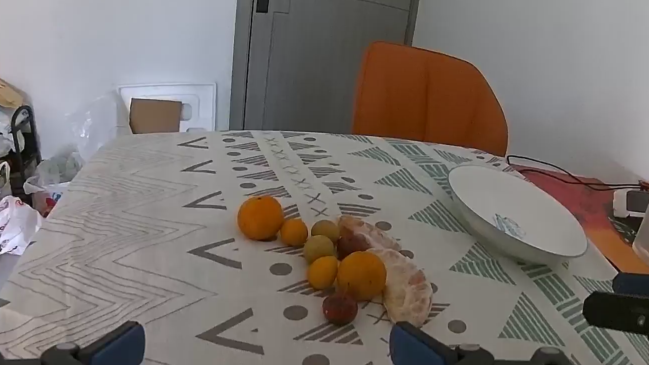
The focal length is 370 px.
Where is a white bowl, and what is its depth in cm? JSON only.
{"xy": [507, 210], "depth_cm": 43.6}
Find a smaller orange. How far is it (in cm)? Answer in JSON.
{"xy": [260, 217], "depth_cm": 33.1}
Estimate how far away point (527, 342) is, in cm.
25.7
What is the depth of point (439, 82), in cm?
84.5
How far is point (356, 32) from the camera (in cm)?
158.0
